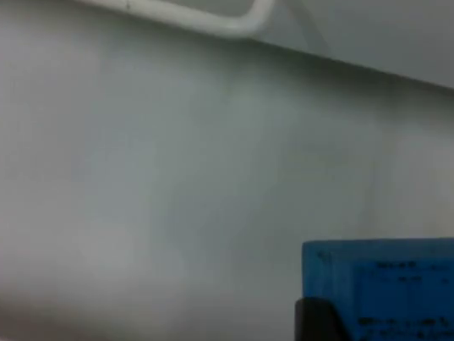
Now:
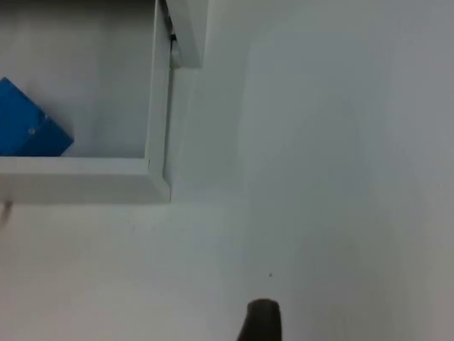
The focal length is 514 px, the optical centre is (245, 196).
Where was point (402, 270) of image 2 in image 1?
out of view
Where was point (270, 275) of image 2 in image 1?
out of view
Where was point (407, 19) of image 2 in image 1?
out of view
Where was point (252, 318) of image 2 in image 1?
on the gripper
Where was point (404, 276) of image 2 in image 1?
out of view
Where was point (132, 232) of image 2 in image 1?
out of view
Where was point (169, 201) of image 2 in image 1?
out of view
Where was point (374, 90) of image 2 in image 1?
out of view
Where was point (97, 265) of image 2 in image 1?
out of view
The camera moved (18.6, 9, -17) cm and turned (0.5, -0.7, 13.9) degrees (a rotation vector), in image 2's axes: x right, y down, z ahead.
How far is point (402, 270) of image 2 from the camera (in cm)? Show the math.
In image 1: out of view, so can't triangulate
Depth by eye ≈ 37.8 cm
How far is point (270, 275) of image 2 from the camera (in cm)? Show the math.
In image 1: out of view, so can't triangulate
Depth by eye ≈ 38.2 cm
